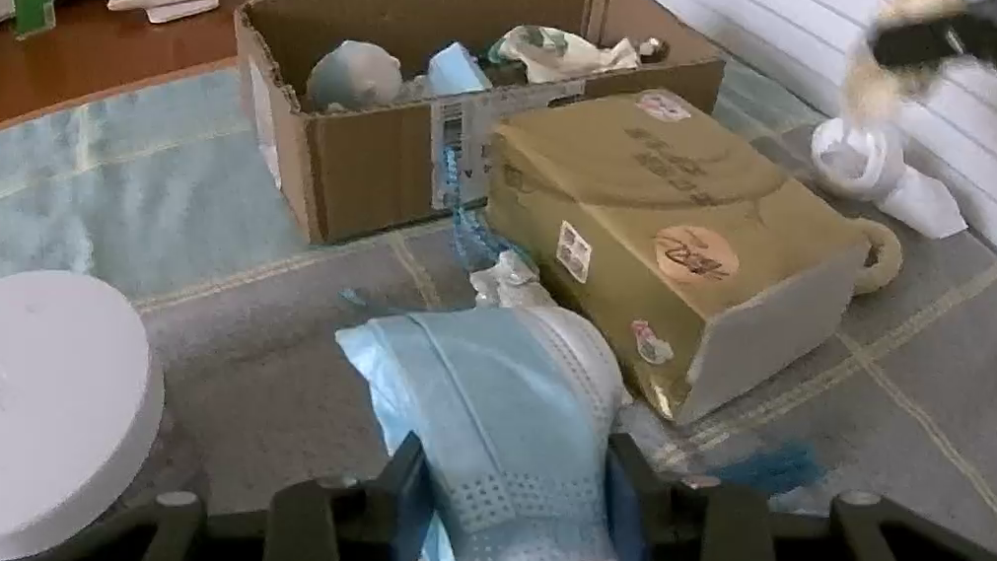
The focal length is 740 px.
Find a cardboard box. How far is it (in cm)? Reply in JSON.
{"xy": [707, 264], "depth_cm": 24.2}
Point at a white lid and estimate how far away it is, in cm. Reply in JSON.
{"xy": [17, 415], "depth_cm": 16.1}
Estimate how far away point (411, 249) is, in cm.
32.8
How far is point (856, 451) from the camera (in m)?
0.26
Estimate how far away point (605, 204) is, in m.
0.26
